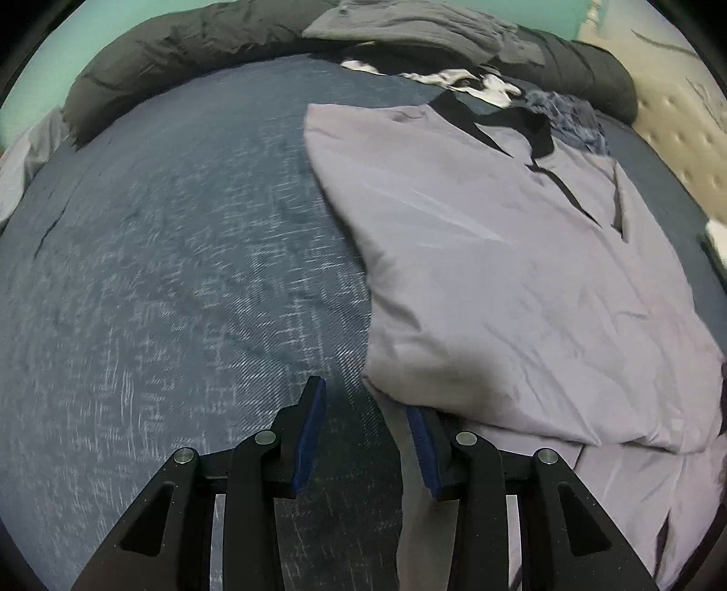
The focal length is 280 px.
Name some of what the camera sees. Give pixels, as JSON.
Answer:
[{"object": "rolled dark grey duvet", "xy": [190, 51]}]

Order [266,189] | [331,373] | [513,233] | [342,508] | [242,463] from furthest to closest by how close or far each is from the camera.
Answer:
[266,189] → [513,233] → [331,373] → [342,508] → [242,463]

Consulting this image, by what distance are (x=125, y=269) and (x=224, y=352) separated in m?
0.124

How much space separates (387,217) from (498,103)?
410 mm

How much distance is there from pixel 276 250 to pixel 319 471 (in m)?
0.130

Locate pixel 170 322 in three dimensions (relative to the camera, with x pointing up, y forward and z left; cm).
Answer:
(-0.9, 14.1, 11.8)

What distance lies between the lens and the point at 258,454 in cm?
6.7

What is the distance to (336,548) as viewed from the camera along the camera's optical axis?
9.5 cm

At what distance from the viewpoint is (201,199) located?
0.623 ft

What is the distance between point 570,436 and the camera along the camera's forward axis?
10.9 cm

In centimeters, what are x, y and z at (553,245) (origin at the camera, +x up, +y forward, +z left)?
(4.5, 16.7, -13.7)

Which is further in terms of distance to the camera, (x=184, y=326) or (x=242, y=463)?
(x=184, y=326)

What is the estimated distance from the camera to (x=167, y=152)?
0.232 meters

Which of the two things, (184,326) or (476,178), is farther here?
(476,178)

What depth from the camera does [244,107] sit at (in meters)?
0.275

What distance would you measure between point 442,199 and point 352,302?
0.095 m

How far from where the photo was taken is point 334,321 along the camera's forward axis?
149mm

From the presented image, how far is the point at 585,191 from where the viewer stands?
22.9 centimetres
